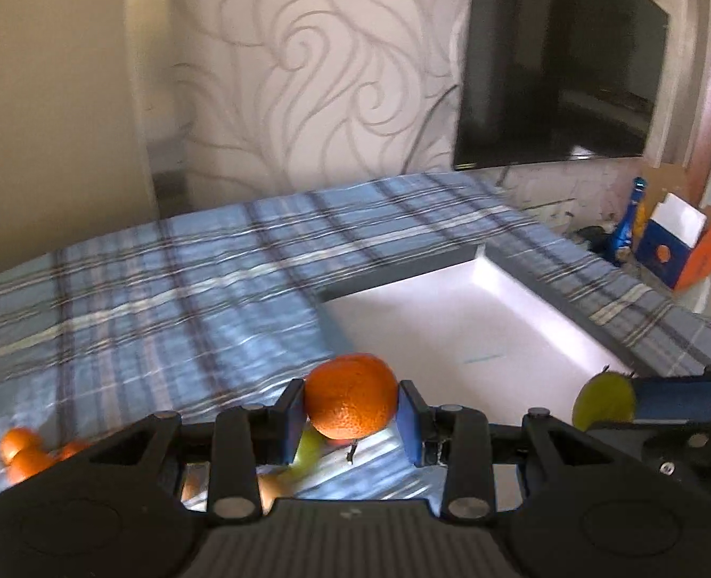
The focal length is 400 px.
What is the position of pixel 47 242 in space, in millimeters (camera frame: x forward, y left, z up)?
(429, 426, 67)

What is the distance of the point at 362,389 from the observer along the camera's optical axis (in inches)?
5.40

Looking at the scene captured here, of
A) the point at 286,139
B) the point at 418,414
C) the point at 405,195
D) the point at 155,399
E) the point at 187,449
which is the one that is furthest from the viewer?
the point at 286,139

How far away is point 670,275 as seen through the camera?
1057 mm

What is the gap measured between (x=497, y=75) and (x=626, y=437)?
2.251ft

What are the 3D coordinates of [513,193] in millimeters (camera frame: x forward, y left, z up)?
(926, -394, 240)

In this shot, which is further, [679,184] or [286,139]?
[679,184]

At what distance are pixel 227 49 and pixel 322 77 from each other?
160 millimetres

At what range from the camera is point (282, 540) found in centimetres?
5.2

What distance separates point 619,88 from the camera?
80.5cm

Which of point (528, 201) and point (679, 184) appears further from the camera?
point (679, 184)

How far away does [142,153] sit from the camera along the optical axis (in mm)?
446

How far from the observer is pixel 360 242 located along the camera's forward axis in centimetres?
43.8

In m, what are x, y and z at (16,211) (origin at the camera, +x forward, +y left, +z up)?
(0.381, 0.453, 0.106)

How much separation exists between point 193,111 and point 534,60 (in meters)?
0.624

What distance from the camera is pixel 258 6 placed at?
44.9cm

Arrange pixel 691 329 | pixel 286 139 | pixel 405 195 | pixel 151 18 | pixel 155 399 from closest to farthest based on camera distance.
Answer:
pixel 155 399, pixel 691 329, pixel 151 18, pixel 405 195, pixel 286 139

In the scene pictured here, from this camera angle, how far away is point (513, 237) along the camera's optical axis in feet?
1.513

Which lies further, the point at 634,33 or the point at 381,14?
the point at 634,33

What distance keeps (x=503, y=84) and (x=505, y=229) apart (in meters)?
0.345

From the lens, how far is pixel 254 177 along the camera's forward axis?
1.984 ft

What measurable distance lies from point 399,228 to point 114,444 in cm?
41.8

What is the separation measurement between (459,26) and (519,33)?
0.369 feet
